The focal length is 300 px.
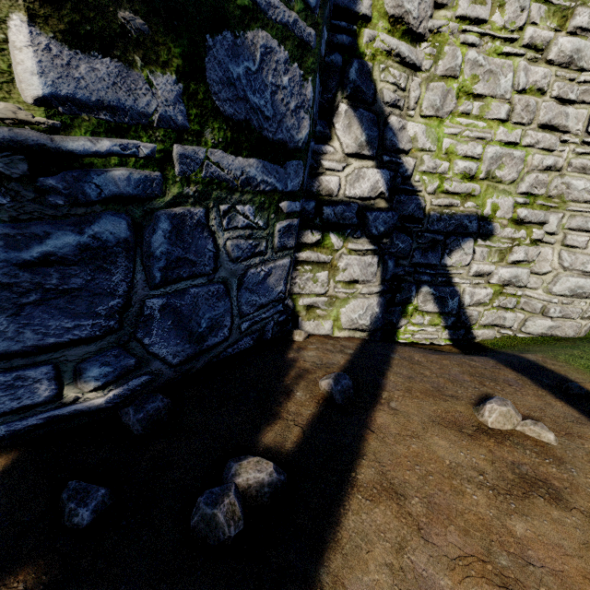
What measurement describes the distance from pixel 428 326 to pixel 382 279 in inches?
52.8

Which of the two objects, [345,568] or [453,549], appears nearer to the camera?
[345,568]

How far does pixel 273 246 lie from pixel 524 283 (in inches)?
167

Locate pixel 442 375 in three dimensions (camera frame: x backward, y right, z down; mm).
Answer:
(-3139, 1574, 858)

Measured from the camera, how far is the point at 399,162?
394cm

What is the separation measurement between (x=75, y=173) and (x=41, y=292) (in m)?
0.67

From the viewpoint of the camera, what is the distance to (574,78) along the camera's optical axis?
13.2ft

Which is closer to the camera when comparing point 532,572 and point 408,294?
point 532,572

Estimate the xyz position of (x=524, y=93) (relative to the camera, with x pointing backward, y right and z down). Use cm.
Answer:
(-402, 312, -274)

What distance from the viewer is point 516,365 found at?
364 cm

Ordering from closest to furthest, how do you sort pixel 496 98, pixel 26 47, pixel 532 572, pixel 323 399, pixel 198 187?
pixel 26 47, pixel 532 572, pixel 198 187, pixel 323 399, pixel 496 98

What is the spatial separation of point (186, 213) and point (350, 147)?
7.90 feet

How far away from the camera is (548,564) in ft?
5.00

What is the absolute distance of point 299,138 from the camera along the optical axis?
2938 millimetres

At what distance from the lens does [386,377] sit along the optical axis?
2996 millimetres

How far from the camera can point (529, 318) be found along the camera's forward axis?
194 inches

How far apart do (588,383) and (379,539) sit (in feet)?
10.6

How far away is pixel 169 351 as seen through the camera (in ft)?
8.04

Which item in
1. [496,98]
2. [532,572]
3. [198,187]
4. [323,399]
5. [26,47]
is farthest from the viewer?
[496,98]

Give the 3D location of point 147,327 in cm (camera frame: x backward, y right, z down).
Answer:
(-219, -110, 24)

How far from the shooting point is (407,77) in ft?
12.1

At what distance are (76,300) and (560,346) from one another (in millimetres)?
5928
